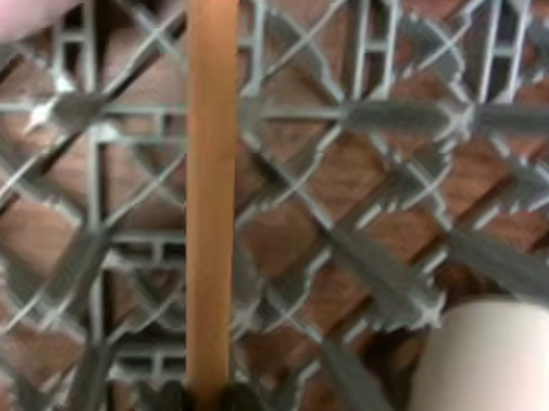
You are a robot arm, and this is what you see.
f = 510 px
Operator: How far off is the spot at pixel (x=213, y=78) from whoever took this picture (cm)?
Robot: 7.4 cm
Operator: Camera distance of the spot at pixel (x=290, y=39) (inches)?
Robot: 7.9 in
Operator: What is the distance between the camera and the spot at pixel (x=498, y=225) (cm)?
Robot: 24.7 cm
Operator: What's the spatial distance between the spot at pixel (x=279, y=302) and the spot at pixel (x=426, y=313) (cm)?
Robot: 7.2 cm
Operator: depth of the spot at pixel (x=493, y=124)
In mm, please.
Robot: 208 mm
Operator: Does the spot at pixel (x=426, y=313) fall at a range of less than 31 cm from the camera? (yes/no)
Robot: Yes
